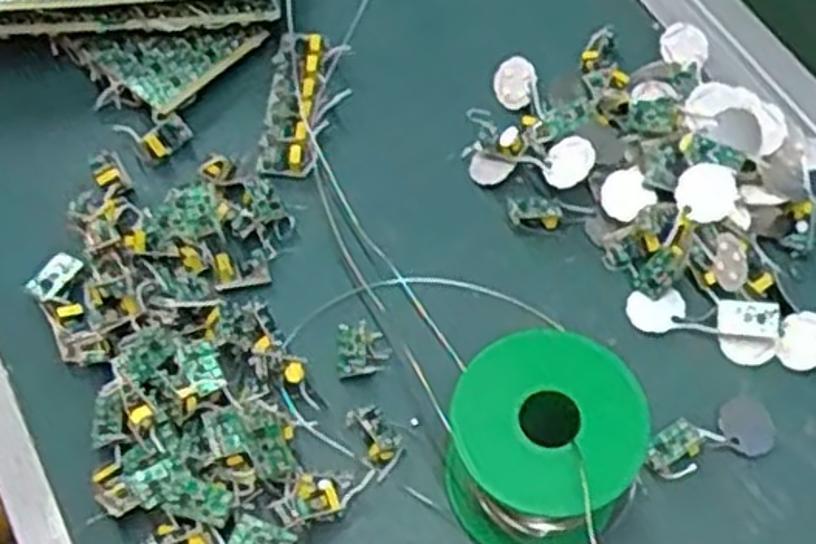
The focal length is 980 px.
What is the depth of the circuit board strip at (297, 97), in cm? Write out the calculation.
Opposite edges: (305, 33), (282, 177)
Actual size ≈ 7.2 cm
Size in the image = √((305 - 282)² + (177 - 33)²) = 146 px
Depth = focal length · actual size / size in the image = 980 · 7.2 / 146 = 48.3 cm
